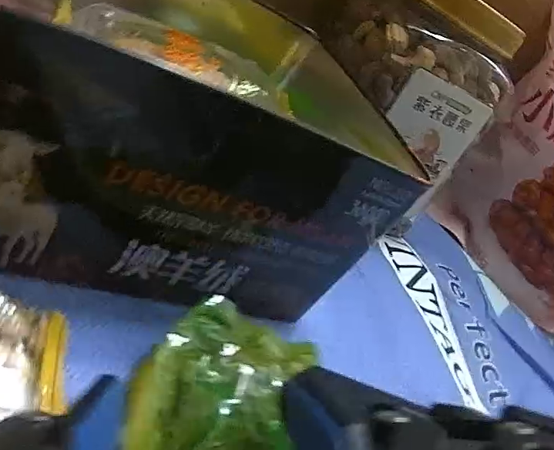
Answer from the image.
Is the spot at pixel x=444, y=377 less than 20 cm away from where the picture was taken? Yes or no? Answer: no
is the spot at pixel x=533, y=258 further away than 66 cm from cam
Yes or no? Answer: no
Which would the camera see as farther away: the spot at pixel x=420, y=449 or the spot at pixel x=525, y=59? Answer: I'd go with the spot at pixel x=525, y=59.
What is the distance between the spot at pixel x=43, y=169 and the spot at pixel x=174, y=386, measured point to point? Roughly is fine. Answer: They're about 7 cm apart.
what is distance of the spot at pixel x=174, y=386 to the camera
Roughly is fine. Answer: About 15 cm from the camera.
